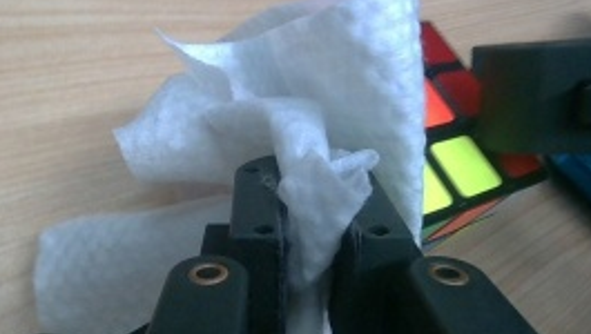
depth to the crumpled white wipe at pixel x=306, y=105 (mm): 86
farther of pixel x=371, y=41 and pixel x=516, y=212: pixel x=516, y=212
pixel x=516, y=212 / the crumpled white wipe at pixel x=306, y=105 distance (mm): 150
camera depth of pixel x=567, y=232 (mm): 210
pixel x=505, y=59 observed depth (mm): 111
